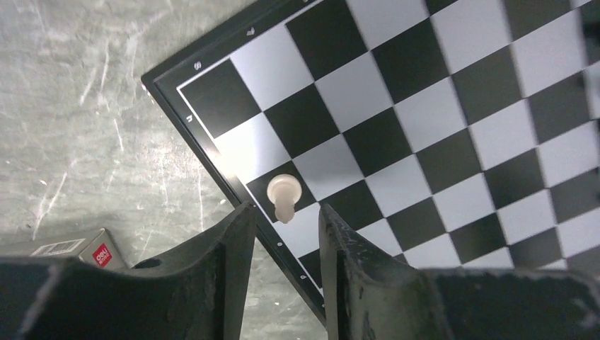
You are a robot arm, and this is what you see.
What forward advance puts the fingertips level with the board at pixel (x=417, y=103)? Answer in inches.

2.1 inches

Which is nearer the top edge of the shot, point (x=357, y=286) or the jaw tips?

the jaw tips

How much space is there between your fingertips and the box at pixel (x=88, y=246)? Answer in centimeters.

13.8 centimeters

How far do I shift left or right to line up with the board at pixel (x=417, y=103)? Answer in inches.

2.7 inches right

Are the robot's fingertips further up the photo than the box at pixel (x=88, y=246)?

yes

